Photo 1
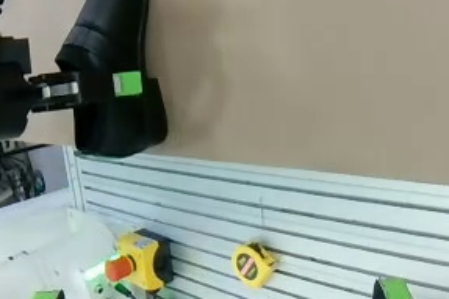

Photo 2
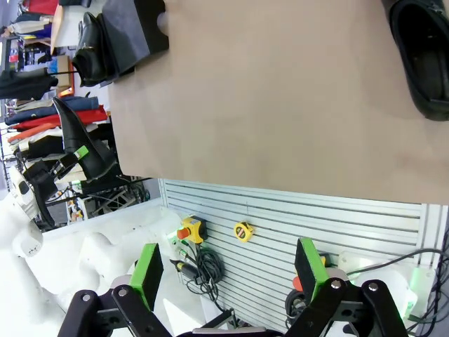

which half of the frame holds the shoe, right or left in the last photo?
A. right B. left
B. left
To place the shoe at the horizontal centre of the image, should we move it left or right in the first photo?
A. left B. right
B. right
